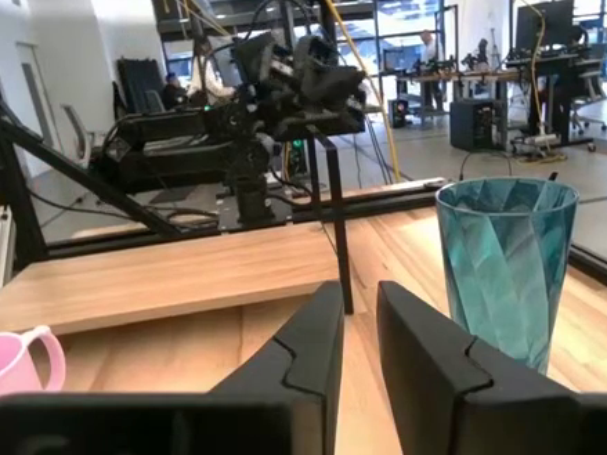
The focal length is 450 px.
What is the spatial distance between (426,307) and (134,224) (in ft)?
2.78

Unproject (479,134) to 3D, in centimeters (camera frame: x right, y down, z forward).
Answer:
(189.4, -99.9, 474.9)

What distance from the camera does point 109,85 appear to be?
5.24 metres

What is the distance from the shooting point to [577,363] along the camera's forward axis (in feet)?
1.18

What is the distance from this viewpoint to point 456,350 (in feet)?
0.23

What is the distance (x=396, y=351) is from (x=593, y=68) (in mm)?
5176

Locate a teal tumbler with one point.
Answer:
(506, 266)

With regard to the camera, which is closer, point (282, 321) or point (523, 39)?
point (282, 321)

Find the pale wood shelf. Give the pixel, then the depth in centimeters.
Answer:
[162, 277], 51.9 centimeters

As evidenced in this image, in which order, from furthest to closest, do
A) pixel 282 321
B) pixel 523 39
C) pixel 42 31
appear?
pixel 42 31, pixel 523 39, pixel 282 321

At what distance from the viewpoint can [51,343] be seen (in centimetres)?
37.4

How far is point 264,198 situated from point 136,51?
5302mm

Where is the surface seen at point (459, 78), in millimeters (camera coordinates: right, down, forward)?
(1681, -1606, 4734)

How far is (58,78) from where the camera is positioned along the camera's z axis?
5140mm

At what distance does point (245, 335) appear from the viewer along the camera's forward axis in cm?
46.2

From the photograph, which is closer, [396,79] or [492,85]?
[492,85]

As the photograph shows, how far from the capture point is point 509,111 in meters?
4.72

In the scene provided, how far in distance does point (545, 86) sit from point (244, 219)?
4.63 m

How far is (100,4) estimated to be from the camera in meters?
5.11
